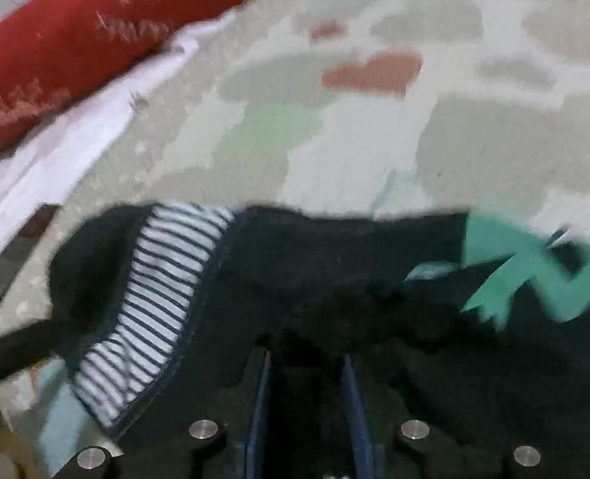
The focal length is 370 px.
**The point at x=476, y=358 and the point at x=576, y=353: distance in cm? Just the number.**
3.5

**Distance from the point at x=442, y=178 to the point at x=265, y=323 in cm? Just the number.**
12.9

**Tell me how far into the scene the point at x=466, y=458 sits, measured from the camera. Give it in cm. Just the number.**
6.2

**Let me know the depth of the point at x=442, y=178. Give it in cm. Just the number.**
19.8

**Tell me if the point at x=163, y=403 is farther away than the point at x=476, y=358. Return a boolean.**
true

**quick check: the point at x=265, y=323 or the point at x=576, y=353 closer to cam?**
point at x=576, y=353

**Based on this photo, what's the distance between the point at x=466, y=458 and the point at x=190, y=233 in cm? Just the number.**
14.9

